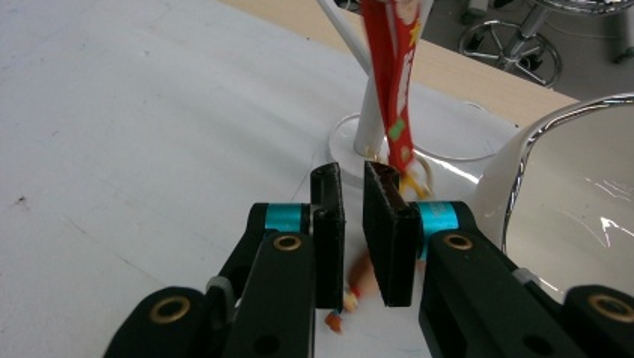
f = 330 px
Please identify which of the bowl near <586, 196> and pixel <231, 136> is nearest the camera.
the bowl near <586, 196>

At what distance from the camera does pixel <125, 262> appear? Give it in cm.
21.2 centimetres

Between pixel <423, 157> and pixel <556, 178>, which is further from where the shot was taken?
pixel <423, 157>

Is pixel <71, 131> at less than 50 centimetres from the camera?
yes

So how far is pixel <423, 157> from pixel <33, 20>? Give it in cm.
38.3 centimetres

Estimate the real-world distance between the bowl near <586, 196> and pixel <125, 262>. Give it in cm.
29.3 centimetres

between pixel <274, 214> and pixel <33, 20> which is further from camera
pixel <33, 20>

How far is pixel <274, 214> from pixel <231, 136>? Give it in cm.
18.7 centimetres

